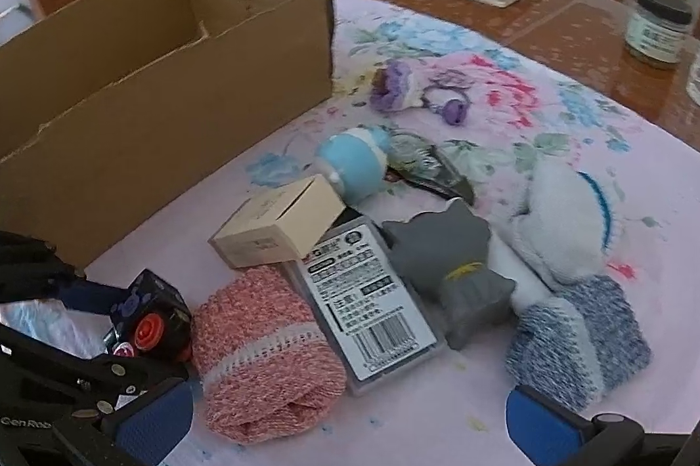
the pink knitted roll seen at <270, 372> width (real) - 64mm
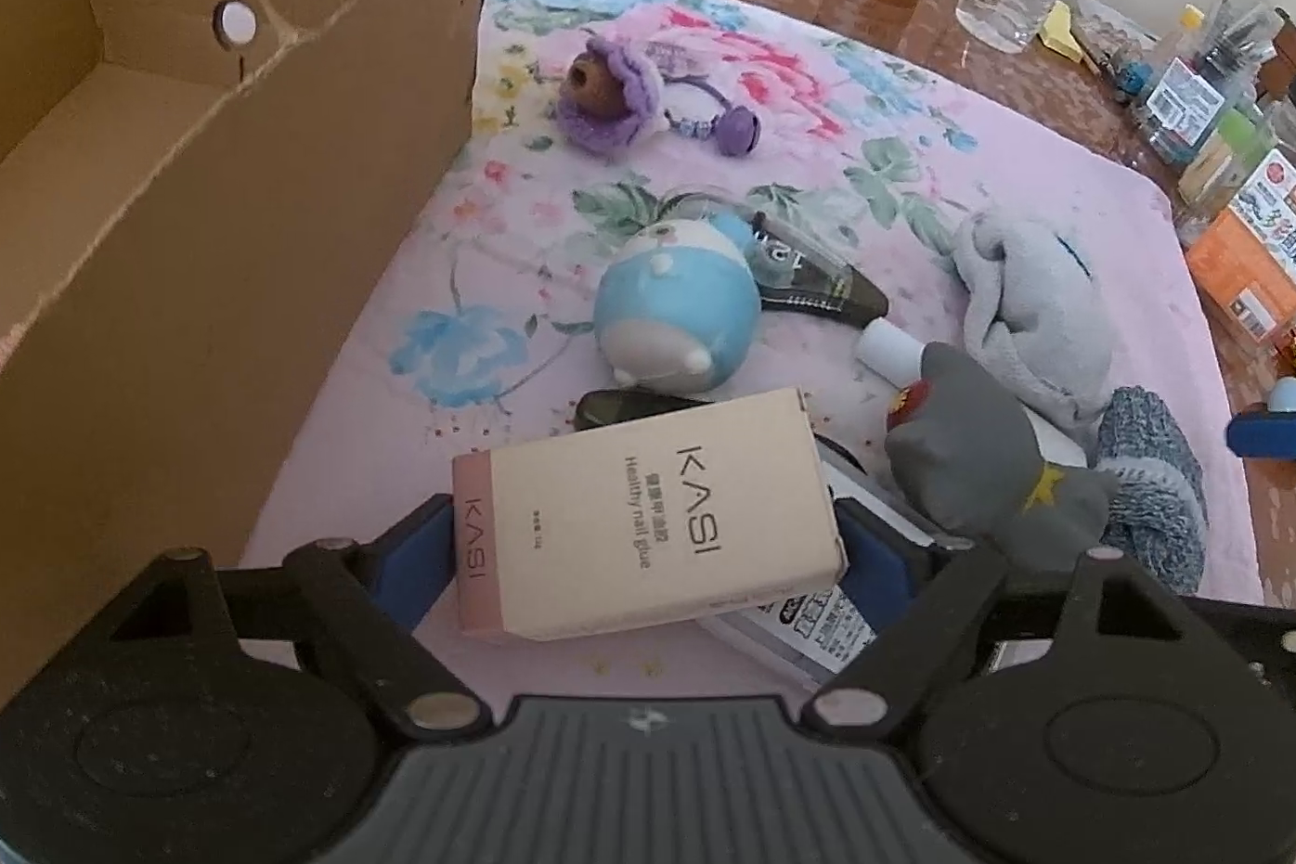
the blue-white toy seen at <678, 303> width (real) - 45mm
